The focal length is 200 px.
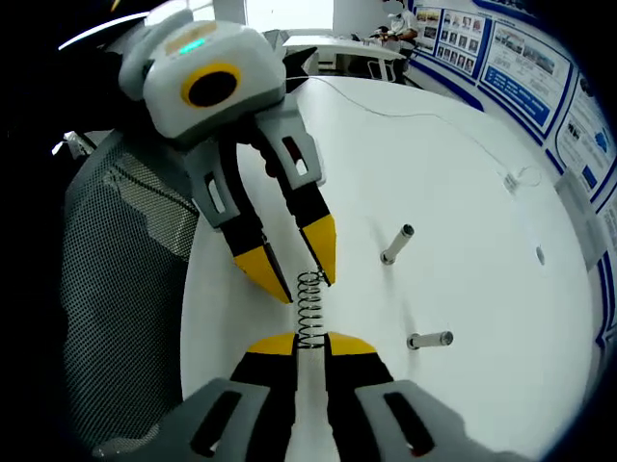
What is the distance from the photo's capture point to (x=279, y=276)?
127mm

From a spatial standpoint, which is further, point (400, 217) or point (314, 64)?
point (314, 64)

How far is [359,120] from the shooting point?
1.158ft

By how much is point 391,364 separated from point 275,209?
0.21 meters

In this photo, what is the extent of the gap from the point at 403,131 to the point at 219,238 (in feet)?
1.26

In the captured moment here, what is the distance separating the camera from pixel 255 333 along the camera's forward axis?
0.560 ft

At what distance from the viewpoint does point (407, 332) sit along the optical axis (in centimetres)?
17.0

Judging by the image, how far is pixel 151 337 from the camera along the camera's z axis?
159 millimetres

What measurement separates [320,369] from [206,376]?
112mm

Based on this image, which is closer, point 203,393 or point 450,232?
point 203,393

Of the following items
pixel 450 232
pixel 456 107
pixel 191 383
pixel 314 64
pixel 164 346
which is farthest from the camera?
pixel 314 64

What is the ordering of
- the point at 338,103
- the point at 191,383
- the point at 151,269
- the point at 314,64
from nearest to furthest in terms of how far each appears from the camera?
the point at 191,383
the point at 151,269
the point at 338,103
the point at 314,64

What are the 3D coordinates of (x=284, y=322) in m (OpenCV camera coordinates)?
(-0.026, 0.078, 0.176)

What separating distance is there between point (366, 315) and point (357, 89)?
0.58 m

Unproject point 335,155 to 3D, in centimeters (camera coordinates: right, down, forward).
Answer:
(3.4, -12.7, 29.2)

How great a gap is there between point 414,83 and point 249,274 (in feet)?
14.54

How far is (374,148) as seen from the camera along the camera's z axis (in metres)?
0.30

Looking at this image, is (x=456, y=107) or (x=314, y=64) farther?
(x=314, y=64)

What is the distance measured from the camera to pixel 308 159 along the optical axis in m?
0.12

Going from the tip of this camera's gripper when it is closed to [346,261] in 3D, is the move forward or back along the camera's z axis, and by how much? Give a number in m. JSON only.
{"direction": "forward", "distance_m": 0.082}

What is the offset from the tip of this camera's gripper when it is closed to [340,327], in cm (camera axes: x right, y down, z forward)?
(2.2, 2.0, 4.8)

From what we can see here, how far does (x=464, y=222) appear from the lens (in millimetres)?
234

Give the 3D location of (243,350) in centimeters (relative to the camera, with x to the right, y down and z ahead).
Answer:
(-6.4, 10.5, 16.2)

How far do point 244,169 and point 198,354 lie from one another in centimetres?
25.0

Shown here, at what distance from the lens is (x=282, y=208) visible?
9.47 inches

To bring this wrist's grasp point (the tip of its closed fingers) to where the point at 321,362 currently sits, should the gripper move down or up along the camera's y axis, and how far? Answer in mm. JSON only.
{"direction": "down", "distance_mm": 49}

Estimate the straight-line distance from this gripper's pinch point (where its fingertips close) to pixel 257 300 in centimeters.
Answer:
8.4
